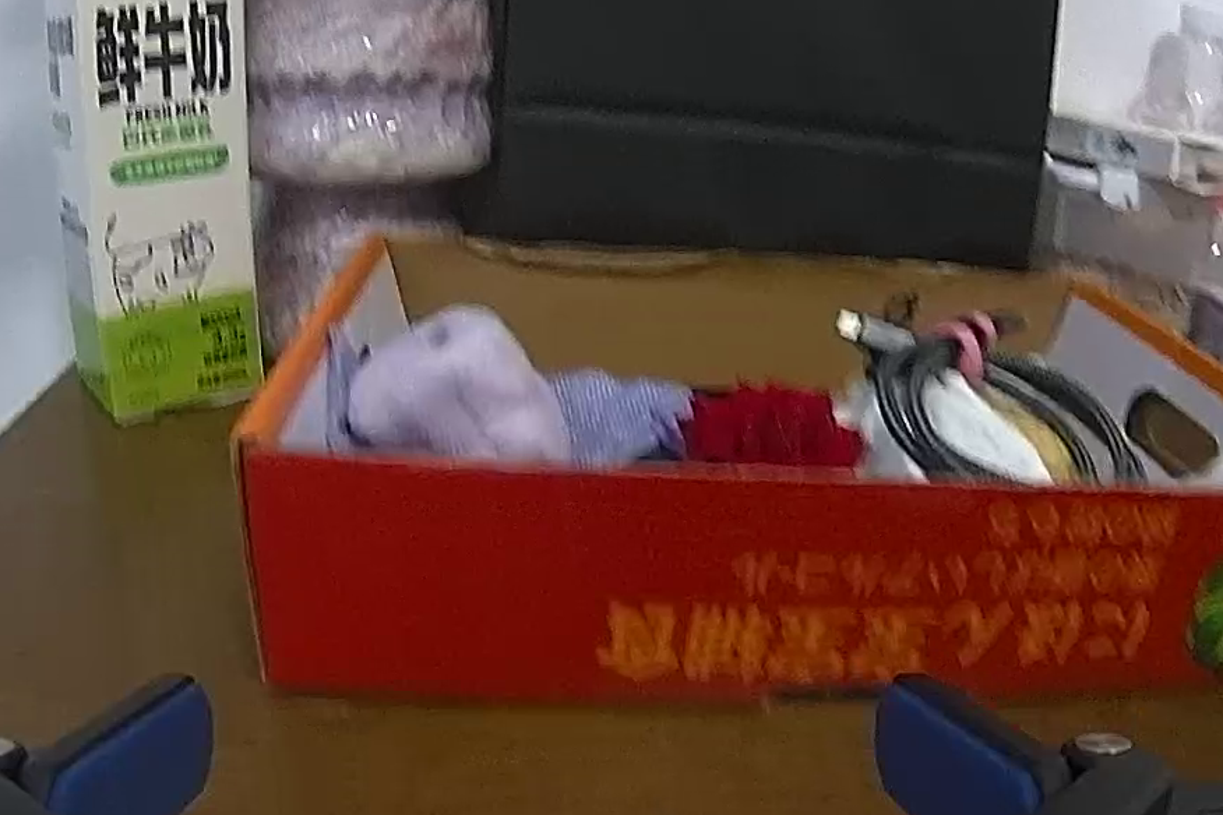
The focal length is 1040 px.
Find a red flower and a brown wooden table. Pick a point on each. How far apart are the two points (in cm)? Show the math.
Red flower: pixel (765, 427), depth ≈ 29.6 cm
Brown wooden table: pixel (20, 556), depth ≈ 31.4 cm
Difference in the image plane ≈ 24.2 cm
Depth difference = 31.4 - 29.6 = 1.8 cm
Total distance = √(difference in the image plane² + depth difference²) = √(24.2² + 1.8²) = 24.3 cm
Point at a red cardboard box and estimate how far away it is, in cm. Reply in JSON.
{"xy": [810, 597], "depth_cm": 24.4}
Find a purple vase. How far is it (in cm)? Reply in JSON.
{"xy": [372, 20], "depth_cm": 40.1}
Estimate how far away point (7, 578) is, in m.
0.301
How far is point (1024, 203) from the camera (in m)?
0.440
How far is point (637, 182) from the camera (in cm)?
44.5
